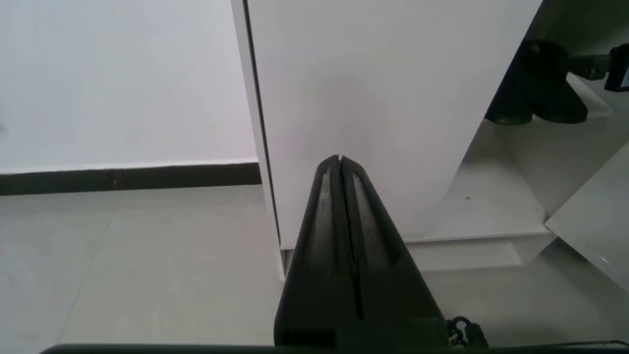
larger camera distance the surface at (493,186) or the surface at (258,46)	surface at (493,186)
viewer distance to the surface at (42,311) (centimetres)	51.5
the surface at (38,70) distance to camera (centimetres)	47.3
depth at the surface at (62,47) (centimetres)	45.2
distance between the surface at (258,46) and the surface at (38,70) (centimetres)	45.7
camera depth of the surface at (219,270) (centimetres)	55.1
